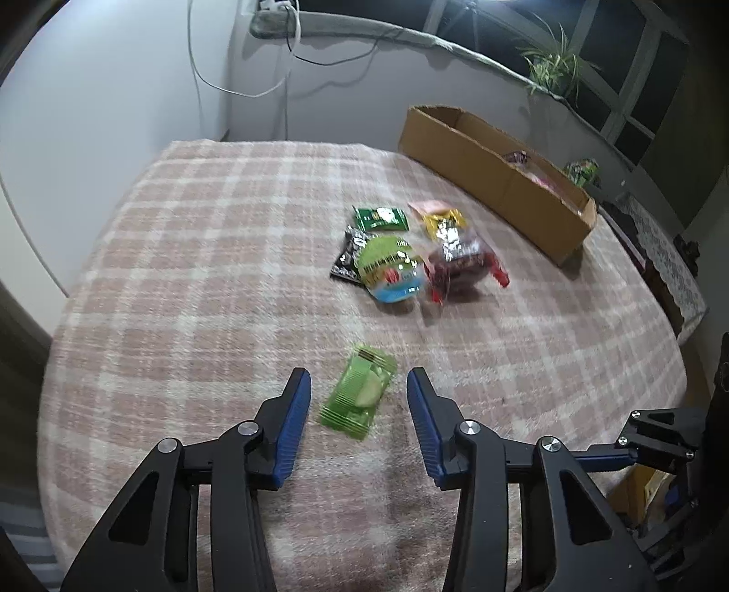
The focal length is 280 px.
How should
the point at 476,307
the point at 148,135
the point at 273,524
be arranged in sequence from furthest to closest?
1. the point at 148,135
2. the point at 476,307
3. the point at 273,524

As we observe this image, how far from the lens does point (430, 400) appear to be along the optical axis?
9.1cm

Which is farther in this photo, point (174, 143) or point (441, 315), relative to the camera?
point (174, 143)

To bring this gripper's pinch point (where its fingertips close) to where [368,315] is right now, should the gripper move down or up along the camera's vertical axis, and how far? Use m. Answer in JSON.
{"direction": "up", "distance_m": 0.027}

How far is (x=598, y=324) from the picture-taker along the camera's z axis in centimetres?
21.8

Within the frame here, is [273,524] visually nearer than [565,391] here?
Yes

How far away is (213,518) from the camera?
4.1cm

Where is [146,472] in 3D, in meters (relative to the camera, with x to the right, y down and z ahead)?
(-0.057, 0.045, 0.048)

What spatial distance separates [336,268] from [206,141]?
24.7 cm

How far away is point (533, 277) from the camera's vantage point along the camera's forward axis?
0.763ft

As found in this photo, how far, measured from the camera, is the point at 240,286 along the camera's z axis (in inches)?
6.30

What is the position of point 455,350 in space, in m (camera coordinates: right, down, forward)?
(0.059, 0.030, 0.165)

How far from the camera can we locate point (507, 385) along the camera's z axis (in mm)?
156

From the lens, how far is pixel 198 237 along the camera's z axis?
6.95 inches

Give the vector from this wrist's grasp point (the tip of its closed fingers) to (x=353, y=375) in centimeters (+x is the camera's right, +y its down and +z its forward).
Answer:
(-0.3, 0.1, 0.6)

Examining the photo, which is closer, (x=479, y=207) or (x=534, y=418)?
(x=534, y=418)

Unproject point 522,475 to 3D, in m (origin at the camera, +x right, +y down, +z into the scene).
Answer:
(0.048, 0.051, 0.060)

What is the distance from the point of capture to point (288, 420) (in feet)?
0.269

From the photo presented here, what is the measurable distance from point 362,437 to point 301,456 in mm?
31

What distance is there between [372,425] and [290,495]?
53 millimetres

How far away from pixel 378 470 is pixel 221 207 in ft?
0.699

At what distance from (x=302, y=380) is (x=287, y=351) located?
3.7 centimetres

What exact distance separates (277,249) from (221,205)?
73 millimetres

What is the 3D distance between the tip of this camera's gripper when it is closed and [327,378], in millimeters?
19

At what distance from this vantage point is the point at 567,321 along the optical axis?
20.9 cm

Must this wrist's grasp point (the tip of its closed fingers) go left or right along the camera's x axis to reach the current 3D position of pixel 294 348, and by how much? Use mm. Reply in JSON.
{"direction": "left", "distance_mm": 34}

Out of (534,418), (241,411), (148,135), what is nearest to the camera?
(241,411)
